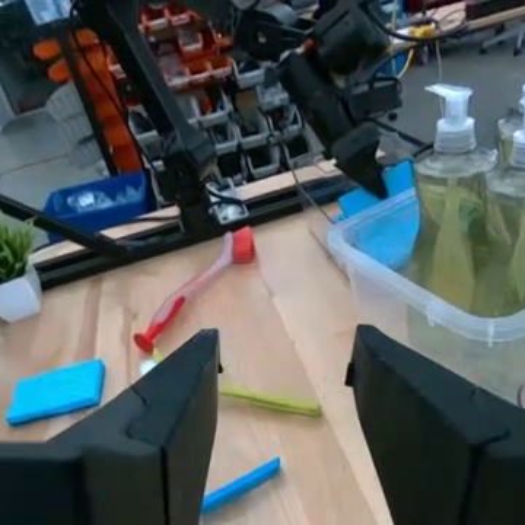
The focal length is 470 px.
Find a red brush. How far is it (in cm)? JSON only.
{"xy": [238, 254], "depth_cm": 68.5}
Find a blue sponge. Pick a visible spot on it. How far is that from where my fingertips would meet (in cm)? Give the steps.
Where the fingertips would meet: pixel (280, 344), depth ~ 10.9 cm
Blue sponge: pixel (56, 393), depth ~ 52.4 cm
Forward = object depth - fingertip depth = 52.4 - 10.9 = 41.5 cm
Right of the fingertips ~ -21.2 cm
Down from the fingertips ~ 12.6 cm
Straight-line distance = sqrt(forward**2 + right**2 + down**2) = sqrt(41.5**2 + (-21.2)**2 + 12.6**2) = 48.3 cm
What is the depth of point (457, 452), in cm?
6.2
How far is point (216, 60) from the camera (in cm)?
221.5
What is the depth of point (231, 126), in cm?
231.3
